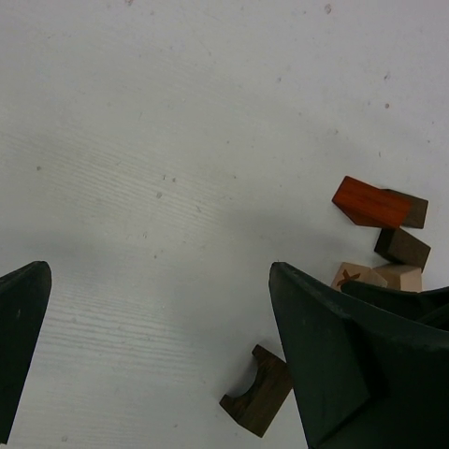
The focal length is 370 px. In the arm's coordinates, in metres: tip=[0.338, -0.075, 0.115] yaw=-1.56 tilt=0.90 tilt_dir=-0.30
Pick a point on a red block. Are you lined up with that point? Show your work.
Red block: pixel (367, 201)
Spot straight below the gripper: (101, 261)
Offset right in the image: about 0.233 m
Offset up in the image: about 0.048 m
Image right, in the arm's axes = (cos(yaw), sin(yaw)) = (cos(-1.56), sin(-1.56)) = (0.011, -1.000)
Image up, in the arm's axes = (-sin(yaw), cos(yaw)) = (1.000, 0.011)
Move = offset right * image right + offset up * image up = 0.233 * (0.011, -1.000) + 0.048 * (1.000, 0.011) = (0.051, -0.232) m
Target = tip + move = (0.338, -0.075) + (0.051, -0.232) = (0.389, -0.307) m
Length of the move = sqrt(0.051^2 + (-0.232)^2) = 0.238 m
Lined up (within 0.02 m)? 0.238 >= 0.02, so no
